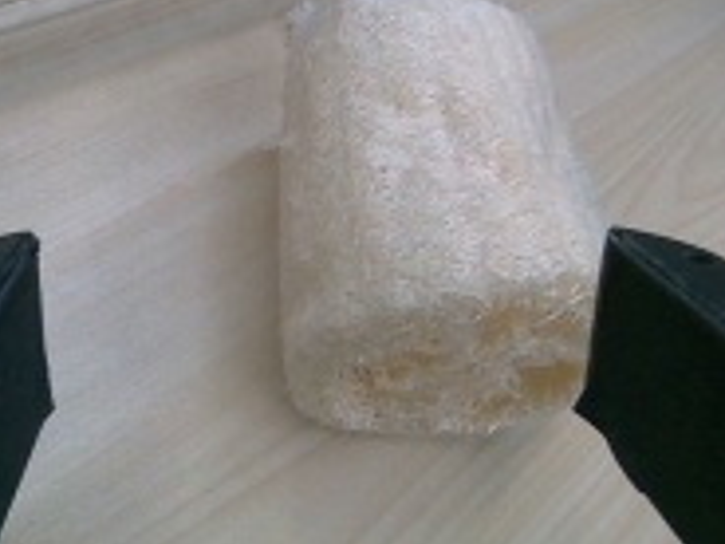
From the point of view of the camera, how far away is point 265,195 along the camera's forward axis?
205 millimetres

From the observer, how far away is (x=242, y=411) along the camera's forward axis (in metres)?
0.177

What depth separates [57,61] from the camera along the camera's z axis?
193 mm

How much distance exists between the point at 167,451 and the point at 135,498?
0.037 ft

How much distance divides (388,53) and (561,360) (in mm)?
67

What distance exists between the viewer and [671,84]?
309mm

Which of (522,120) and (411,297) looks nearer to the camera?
(411,297)

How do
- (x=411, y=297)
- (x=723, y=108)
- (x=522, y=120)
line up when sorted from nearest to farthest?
(x=411, y=297)
(x=522, y=120)
(x=723, y=108)

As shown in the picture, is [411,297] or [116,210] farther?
[116,210]

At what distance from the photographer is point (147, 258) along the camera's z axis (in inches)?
7.18

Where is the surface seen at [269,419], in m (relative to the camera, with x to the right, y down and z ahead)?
(-0.020, 0.031, 0.179)

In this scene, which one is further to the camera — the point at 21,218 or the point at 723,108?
the point at 723,108

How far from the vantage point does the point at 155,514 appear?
15.9 cm

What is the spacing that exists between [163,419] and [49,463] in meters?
0.024

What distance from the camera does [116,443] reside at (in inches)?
6.35

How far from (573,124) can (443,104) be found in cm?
12.4

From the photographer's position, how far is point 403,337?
0.493 feet

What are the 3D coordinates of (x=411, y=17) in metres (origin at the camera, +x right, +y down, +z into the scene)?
(0.009, -0.051, 0.171)

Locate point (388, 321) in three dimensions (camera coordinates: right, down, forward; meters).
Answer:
(0.004, 0.008, 0.145)

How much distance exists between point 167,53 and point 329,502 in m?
0.116

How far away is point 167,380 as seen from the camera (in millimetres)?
172

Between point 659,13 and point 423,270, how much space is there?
231 millimetres

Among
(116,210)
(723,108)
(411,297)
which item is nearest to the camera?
(411,297)
